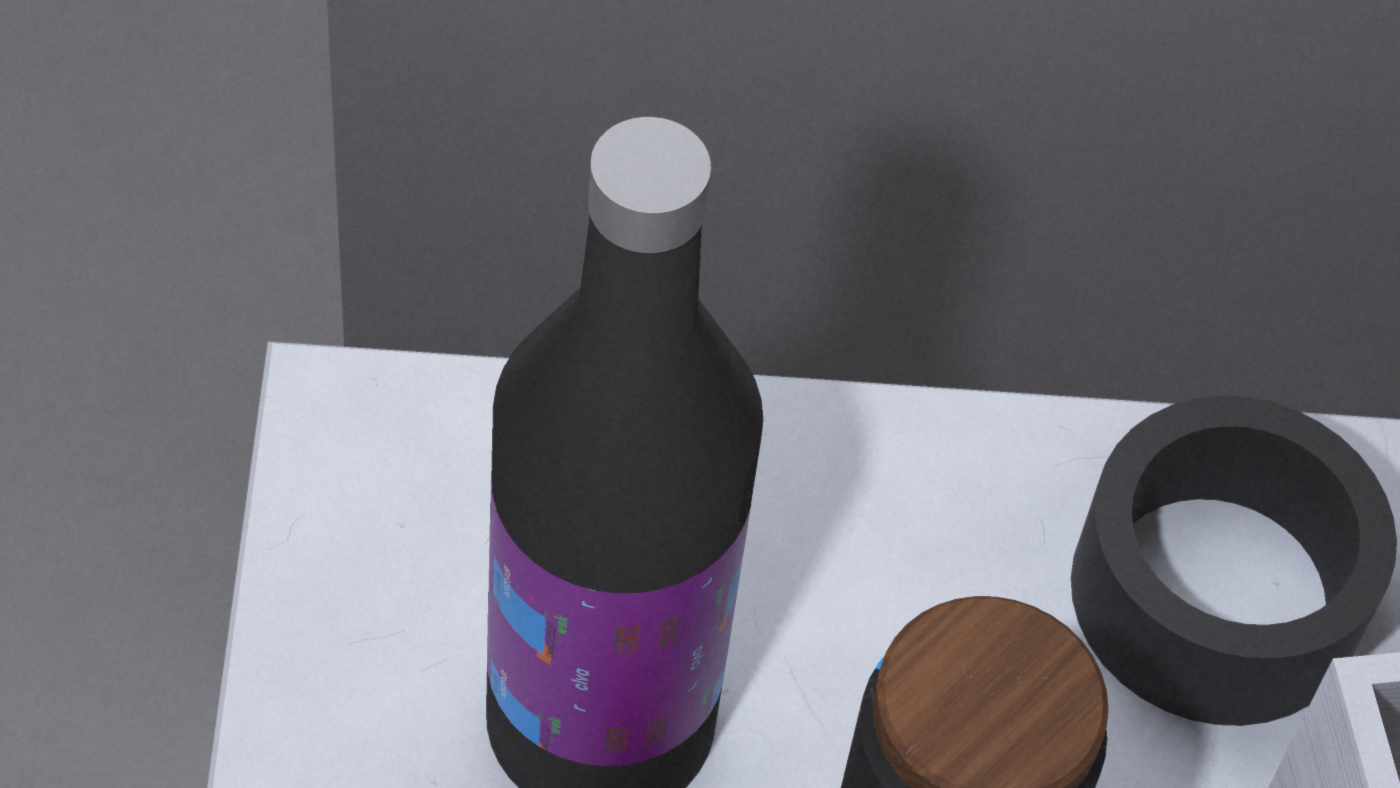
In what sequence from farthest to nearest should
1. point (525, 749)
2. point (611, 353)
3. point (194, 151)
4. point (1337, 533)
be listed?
point (194, 151), point (1337, 533), point (525, 749), point (611, 353)

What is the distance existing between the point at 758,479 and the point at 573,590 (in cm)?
20.6

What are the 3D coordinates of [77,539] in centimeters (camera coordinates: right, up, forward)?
(-41.3, -9.7, 207.4)

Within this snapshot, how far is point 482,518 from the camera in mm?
1070

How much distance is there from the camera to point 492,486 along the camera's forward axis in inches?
35.33

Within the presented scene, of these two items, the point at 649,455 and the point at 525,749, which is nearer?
the point at 649,455

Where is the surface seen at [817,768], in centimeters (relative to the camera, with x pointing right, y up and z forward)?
(3.9, -12.3, 102.7)

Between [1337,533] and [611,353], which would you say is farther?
[1337,533]

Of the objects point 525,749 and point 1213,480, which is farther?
point 1213,480

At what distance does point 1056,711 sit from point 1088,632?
18.0cm

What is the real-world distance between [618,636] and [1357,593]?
0.264m

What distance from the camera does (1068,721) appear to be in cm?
87.7

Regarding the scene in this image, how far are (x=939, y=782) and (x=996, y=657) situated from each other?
0.043m

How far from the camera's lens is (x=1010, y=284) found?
151.3 cm

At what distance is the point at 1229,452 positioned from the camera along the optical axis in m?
1.067

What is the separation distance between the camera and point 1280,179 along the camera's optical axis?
143.5cm

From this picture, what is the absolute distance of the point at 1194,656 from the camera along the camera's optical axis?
1013 mm

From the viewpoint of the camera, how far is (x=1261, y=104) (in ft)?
4.560

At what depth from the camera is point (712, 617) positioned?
924mm

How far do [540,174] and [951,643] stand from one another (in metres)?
0.609

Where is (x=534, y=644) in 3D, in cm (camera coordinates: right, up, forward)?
(-4.9, -7.4, 92.8)

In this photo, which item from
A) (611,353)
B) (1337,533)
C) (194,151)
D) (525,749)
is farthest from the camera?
(194,151)

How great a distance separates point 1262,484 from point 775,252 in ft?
1.506
